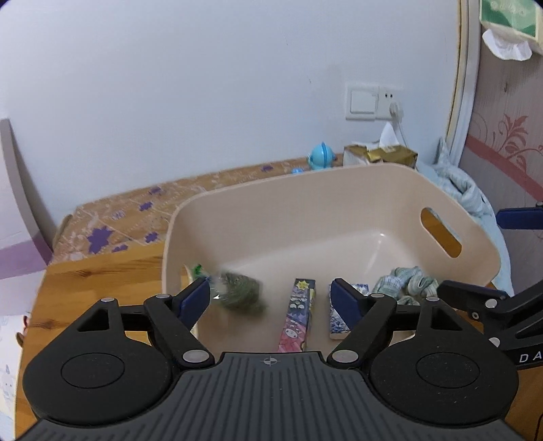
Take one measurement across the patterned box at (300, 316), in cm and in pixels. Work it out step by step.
Actual size ≈ 2.4 cm
Edges: (286, 313), (309, 318)
Apparent size = sqrt((309 - 286)^2 + (318 - 313)^2) = 24 px
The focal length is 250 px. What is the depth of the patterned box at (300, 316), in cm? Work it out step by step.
Depth = focal length * actual size / apparent size = 250 * 2.4 / 24 = 25.0 cm
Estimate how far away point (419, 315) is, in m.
0.081
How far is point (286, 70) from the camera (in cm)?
44.6
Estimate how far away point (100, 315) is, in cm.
7.8
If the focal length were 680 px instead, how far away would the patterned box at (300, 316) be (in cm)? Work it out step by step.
Depth = focal length * actual size / apparent size = 680 * 2.4 / 24 = 68.0 cm
